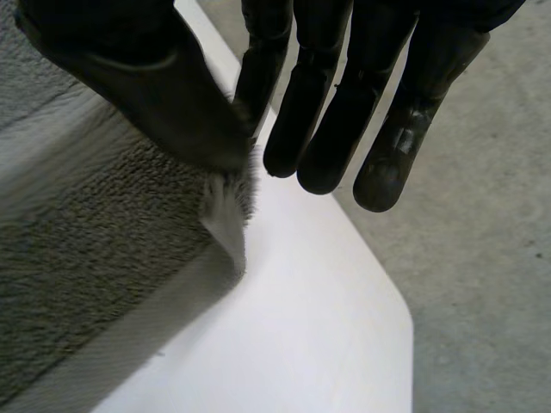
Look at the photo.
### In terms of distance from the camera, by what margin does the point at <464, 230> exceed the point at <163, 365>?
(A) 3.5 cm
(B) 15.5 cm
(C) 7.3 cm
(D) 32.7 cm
(D)

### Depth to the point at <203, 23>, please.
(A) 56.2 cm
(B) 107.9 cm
(A)

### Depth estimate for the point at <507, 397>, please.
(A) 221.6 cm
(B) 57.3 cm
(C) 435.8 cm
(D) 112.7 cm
(B)

